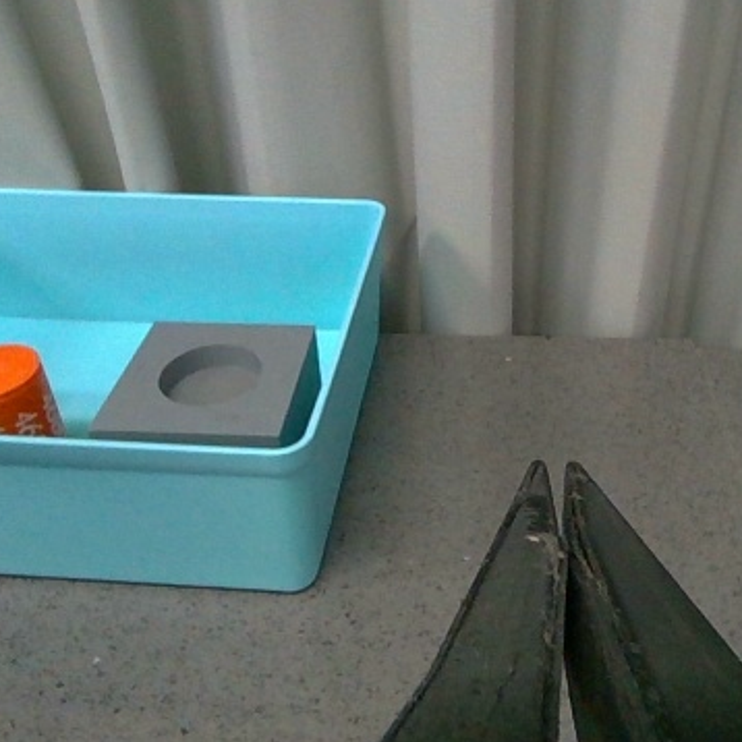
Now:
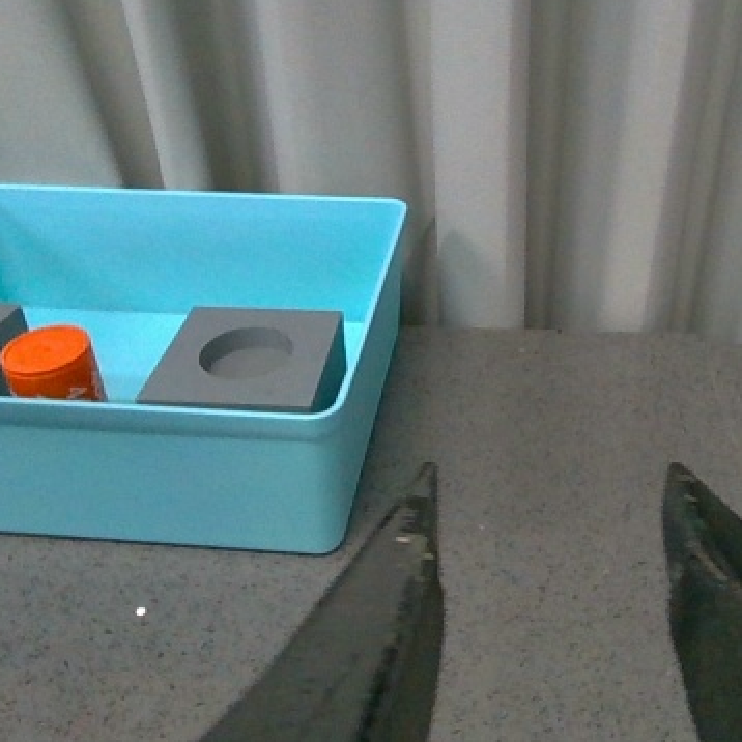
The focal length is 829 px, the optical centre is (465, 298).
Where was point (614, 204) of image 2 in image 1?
[605, 204]
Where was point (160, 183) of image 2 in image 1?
[121, 184]
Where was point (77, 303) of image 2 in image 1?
[32, 313]
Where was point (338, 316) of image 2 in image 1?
[311, 331]
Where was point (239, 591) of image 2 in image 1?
[204, 635]
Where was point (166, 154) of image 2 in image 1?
[127, 154]
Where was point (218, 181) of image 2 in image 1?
[183, 181]
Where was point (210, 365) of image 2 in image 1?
[171, 389]
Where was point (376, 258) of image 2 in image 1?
[353, 263]
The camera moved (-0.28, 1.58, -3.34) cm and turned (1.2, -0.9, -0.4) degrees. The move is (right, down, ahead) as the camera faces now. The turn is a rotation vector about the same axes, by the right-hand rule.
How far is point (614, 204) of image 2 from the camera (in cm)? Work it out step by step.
Match in image 1: (605, 204)
Lens distortion: small
Corrected for the turn = (605, 204) rotated by (-1.2, 0.9, 0.4) degrees = (619, 222)
Shift in y = 222 − 204 = 18 px
Pixels from centre = 222 − 298 = -76 px
Depth = (focal length × move down − pixels from centre × move ahead) / shift = (829 × 1.58 − (-76) × (-3.34)) / 18 = (1309.82 − 253.84) / 18 = 1055.98 / 18 = 58.7 cm
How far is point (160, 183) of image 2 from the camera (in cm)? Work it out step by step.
Match in image 1: (121, 184)
Lens distortion: small
Corrected for the turn = (121, 184) rotated by (-1.2, 0.9, 0.4) degrees = (138, 200)
Shift in x = 138 − 160 = -22 px
Pixels from centre = 138 − 465 = -327 px
Depth = (focal length × move right − pixels from centre × move ahead) / shift = (829 × (-0.28) − (-327) × (-3.34)) / (-22) = (-232.12 − 1092.18) / (-22) = -1324.3 / (-22) = 60.2 cm
